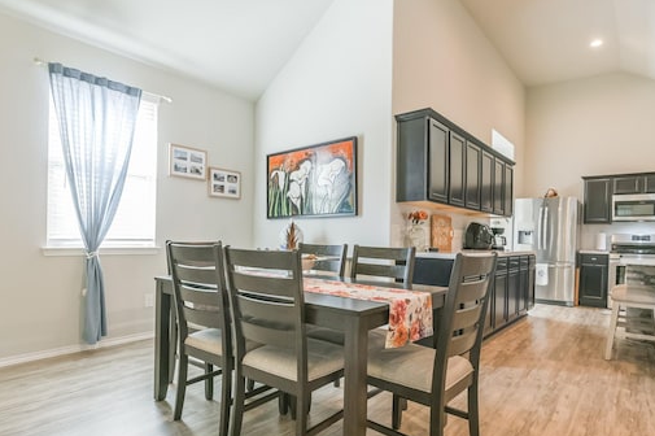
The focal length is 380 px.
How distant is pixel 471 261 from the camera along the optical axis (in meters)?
1.55

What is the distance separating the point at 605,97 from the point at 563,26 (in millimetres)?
2091

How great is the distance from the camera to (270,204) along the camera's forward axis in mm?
4657

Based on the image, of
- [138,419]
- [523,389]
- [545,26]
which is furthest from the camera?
[545,26]

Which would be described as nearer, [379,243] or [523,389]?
[523,389]

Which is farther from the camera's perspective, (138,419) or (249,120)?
(249,120)

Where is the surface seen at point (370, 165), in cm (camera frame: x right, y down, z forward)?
(41, -50, 367)

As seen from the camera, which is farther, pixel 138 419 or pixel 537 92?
pixel 537 92

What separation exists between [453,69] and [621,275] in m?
4.10

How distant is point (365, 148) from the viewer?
12.2ft

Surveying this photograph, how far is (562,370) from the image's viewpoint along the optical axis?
3.02 metres

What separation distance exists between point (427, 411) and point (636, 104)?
6.62m

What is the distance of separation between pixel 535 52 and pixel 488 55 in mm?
910

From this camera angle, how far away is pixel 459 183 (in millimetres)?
4059

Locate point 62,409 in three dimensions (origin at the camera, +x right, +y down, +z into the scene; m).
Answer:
(-1.58, 1.14, 2.25)

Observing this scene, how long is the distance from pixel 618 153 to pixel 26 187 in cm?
794

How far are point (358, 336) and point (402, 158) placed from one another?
8.02 ft

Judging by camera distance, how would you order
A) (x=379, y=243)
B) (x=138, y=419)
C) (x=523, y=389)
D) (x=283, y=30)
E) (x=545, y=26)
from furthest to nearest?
1. (x=545, y=26)
2. (x=283, y=30)
3. (x=379, y=243)
4. (x=523, y=389)
5. (x=138, y=419)

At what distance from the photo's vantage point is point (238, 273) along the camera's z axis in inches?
66.9

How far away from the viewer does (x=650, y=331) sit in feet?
12.1

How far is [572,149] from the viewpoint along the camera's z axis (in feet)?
22.0

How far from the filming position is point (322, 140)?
411 cm

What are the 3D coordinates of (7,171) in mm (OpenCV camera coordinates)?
(-2554, -363, 3083)
